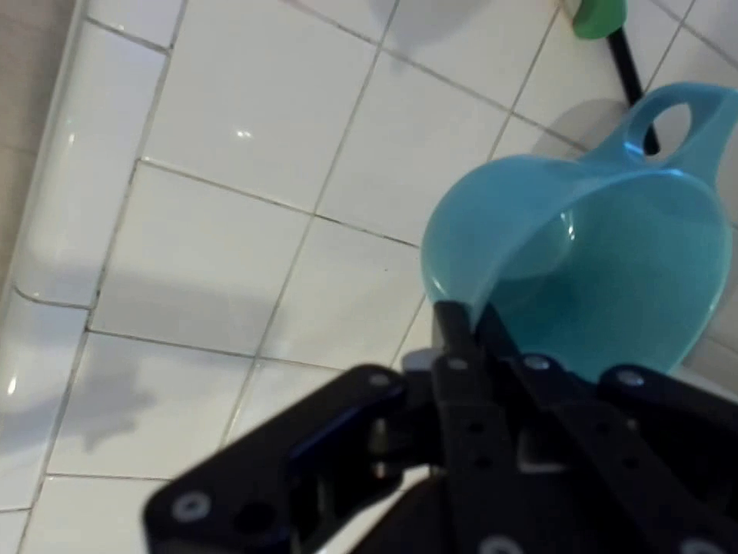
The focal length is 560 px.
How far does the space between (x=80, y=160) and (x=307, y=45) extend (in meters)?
0.144

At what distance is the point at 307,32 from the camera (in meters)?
0.328

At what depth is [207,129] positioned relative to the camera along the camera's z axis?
0.329 meters

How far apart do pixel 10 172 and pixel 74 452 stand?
103.3 cm

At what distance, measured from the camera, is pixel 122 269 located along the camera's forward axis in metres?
0.344

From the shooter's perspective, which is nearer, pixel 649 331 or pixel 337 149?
pixel 649 331

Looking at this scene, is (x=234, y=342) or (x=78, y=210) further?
(x=234, y=342)

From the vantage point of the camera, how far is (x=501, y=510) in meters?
0.076

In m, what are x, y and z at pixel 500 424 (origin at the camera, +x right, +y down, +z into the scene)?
(0.023, 0.026, 0.098)

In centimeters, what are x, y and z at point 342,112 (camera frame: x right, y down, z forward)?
(-1.7, -10.4, 35.7)

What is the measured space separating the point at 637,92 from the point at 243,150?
0.303 m

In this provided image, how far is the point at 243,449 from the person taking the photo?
98 millimetres

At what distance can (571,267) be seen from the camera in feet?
0.753

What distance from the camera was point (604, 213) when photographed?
0.218 m

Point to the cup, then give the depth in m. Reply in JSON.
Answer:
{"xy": [609, 278], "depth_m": 0.221}

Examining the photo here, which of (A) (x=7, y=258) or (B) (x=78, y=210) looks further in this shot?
(A) (x=7, y=258)

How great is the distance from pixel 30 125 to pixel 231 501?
52.04 inches

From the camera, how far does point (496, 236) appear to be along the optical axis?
0.168 metres
